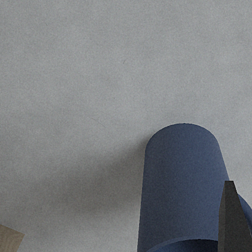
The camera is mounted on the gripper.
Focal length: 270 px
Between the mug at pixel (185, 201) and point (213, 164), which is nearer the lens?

The mug at pixel (185, 201) is the nearer one.

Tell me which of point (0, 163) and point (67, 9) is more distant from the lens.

Point (0, 163) is the farther one.

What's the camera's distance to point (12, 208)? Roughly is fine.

That's 288 mm.

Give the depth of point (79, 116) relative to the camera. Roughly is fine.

I'd estimate 220 mm.

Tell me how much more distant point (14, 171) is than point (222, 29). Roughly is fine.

90 mm more distance.

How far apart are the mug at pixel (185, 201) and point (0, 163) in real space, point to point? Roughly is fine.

Close to 178 mm.

